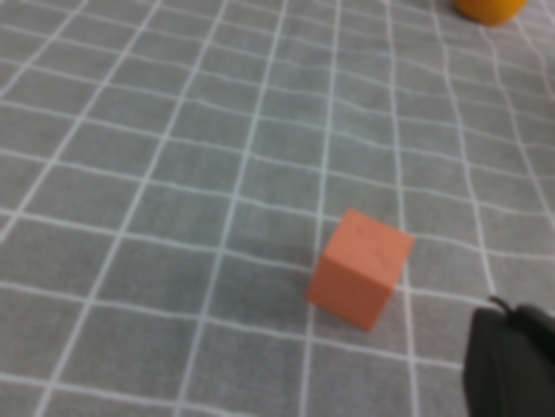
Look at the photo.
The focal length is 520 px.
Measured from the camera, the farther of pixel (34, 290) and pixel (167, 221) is pixel (167, 221).
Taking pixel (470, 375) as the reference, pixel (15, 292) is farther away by 111 mm.
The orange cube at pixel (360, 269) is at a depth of 222 mm.
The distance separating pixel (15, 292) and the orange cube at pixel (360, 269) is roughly 143 mm.
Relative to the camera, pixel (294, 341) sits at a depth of 230 mm.
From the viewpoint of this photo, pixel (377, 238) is 236 mm away.
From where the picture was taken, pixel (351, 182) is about 313 mm away.
